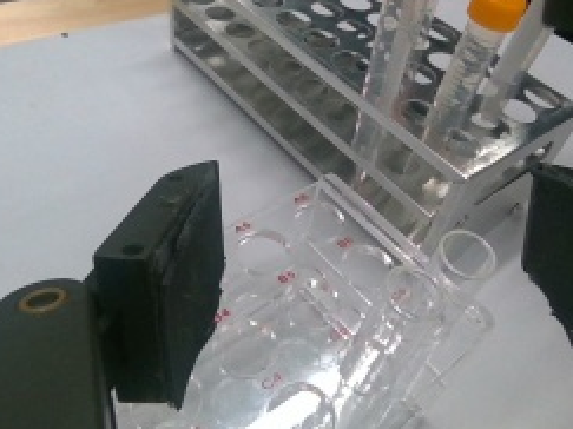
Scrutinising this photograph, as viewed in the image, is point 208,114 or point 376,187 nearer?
point 376,187

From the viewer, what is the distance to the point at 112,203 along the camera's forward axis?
0.266 metres

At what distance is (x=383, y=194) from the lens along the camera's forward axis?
0.249 meters

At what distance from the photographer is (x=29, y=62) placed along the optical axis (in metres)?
0.341

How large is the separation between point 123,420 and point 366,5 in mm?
252

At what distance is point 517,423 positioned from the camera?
20.8 centimetres

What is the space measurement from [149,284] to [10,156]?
249mm

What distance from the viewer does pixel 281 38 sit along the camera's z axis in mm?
259

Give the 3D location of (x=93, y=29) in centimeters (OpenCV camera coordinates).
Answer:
(-14.0, -13.5, 37.8)

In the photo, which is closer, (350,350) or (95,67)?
(350,350)

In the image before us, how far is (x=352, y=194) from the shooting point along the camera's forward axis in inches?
7.32

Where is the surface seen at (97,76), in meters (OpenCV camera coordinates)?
(-0.122, -0.090, 0.339)

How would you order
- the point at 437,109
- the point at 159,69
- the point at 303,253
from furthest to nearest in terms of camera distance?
the point at 159,69
the point at 437,109
the point at 303,253

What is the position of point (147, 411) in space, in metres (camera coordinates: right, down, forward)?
(-0.034, 0.049, 0.131)

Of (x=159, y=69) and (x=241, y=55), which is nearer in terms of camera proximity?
(x=241, y=55)

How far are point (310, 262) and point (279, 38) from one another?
14.2cm

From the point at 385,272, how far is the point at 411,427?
7.9 cm

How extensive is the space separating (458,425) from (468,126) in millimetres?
126

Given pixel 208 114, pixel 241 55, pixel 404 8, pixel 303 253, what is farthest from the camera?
pixel 208 114

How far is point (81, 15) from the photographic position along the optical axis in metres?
0.425

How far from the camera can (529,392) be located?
21.8 centimetres

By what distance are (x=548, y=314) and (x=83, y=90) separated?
298 millimetres

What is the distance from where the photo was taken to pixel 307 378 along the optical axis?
14.0 centimetres
